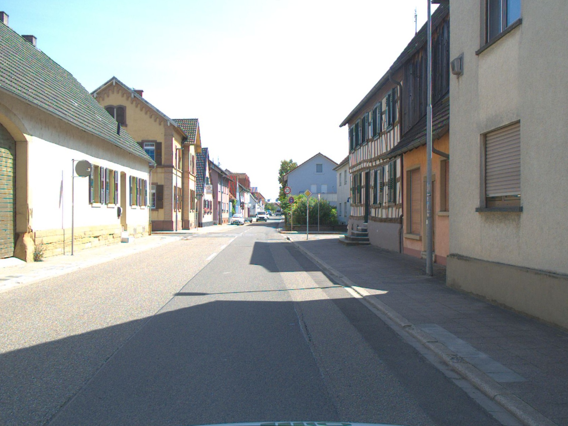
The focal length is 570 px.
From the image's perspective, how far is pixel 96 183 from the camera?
24.6 metres

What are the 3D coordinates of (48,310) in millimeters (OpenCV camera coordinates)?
(-3679, 1447, 8894)

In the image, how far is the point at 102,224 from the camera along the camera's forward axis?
988 inches

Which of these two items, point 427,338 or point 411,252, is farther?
point 411,252

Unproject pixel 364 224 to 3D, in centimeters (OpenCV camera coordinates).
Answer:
(391, 52, 2800)

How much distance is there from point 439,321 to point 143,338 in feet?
13.3

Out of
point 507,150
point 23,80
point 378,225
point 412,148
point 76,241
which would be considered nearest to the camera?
point 507,150

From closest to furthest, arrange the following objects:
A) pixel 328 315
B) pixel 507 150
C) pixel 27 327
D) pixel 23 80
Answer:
pixel 27 327
pixel 328 315
pixel 507 150
pixel 23 80

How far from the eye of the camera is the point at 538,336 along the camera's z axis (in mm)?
6980

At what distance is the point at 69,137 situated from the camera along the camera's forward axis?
20.5 metres

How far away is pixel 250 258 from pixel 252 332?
12452mm

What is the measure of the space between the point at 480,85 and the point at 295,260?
9.88 metres

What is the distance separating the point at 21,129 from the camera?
53.6 feet

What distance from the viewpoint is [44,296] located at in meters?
10.4

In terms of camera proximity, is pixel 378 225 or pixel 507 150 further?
pixel 378 225

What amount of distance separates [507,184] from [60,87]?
2184cm

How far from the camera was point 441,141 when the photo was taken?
15648mm

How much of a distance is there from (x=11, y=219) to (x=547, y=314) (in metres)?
14.4

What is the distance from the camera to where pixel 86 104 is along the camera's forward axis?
1143 inches

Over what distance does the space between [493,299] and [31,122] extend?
45.6ft

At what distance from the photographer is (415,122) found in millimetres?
19877

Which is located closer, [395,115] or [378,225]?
[395,115]

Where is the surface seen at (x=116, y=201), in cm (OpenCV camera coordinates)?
(-803, -53, 2730)
